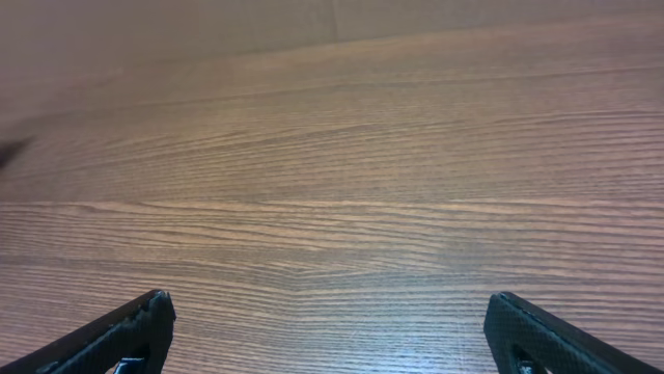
the spot at pixel (578, 337) vs the spot at pixel (618, 152) nearer camera - the spot at pixel (578, 337)
closer to camera (the spot at pixel (227, 115) vs the spot at pixel (76, 242)) - the spot at pixel (76, 242)
the spot at pixel (284, 25) depth from viewpoint - 0.58 metres
camera-to-spot at pixel (529, 126) distance - 0.34 metres
the spot at pixel (617, 123) z distance from camera - 0.33 metres
